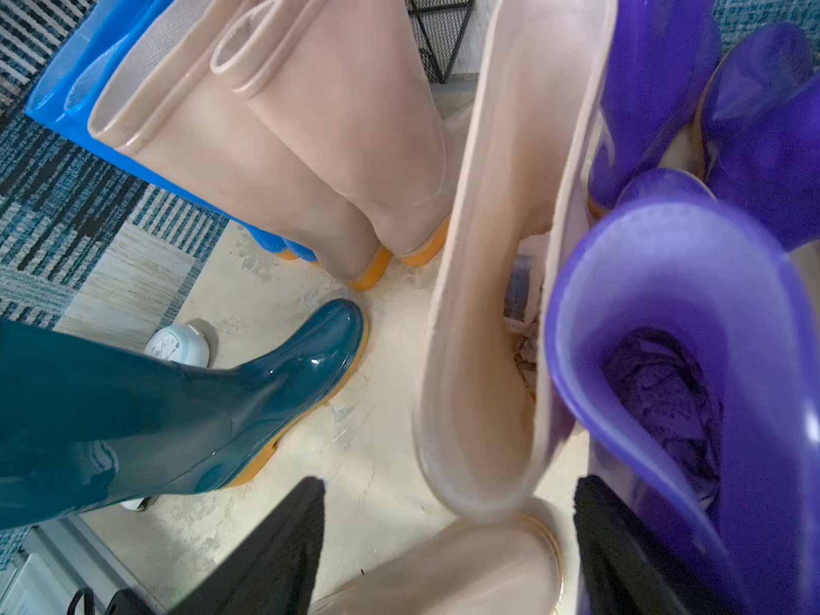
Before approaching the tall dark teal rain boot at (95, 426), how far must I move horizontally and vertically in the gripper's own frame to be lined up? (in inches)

Left by 9.7 in and down by 3.5 in.

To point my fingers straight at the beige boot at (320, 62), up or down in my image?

Up.

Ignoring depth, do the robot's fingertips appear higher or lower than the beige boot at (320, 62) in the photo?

Lower.

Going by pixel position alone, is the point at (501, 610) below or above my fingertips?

Below.

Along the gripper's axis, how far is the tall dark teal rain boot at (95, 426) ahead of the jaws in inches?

4.5 in.

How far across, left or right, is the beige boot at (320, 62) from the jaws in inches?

Left by 3.3 in.

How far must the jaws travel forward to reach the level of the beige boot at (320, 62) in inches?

7.6 in.

